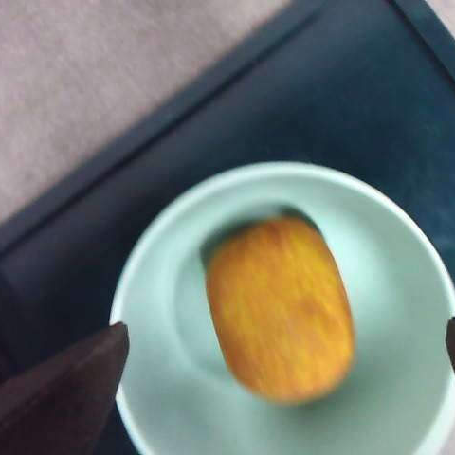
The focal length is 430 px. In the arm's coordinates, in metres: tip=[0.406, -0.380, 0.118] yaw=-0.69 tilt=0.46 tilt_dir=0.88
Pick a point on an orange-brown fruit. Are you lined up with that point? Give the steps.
Orange-brown fruit: at (281, 317)
Where the gripper would land: (292, 317)
Error right in the picture ~ -0.004 m
Error up in the picture ~ 0.000 m
Picture right, in the arm's axes = (cos(yaw), sin(yaw)) = (cos(-0.69), sin(-0.69)) = (0.771, -0.637)
Picture up, in the arm's axes = (-sin(yaw), cos(yaw)) = (0.637, 0.771)
Move = error right * picture right + error up * picture up = -0.004 * (0.771, -0.637) + 0.000 * (0.637, 0.771) = (-0.003, 0.003) m
Target = tip + move = (0.406, -0.380) + (-0.003, 0.003) = (0.403, -0.377) m
Length of the move = sqrt((-0.003)**2 + 0.003**2) = 0.004 m
Lined up (within 0.02 m)? 0.004 < 0.02, so yes
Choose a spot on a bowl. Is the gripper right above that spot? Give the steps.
Bowl: at (182, 403)
Where the gripper would land: (292, 317)
Error right in the picture ~ -0.046 m
Error up in the picture ~ -0.035 m
Picture right, in the arm's axes = (cos(yaw), sin(yaw)) = (cos(-0.69), sin(-0.69)) = (0.771, -0.637)
Picture up, in the arm's axes = (-sin(yaw), cos(yaw)) = (0.637, 0.771)
Move = error right * picture right + error up * picture up = -0.046 * (0.771, -0.637) + (-0.035) * (0.637, 0.771) = (-0.058, 0.002) m
Target = tip + move = (0.406, -0.380) + (-0.058, 0.002) = (0.348, -0.378) m
Length of the move = sqrt((-0.058)**2 + 0.002**2) = 0.058 m
Lined up (within 0.02 m)? 0.058 >= 0.02, so no
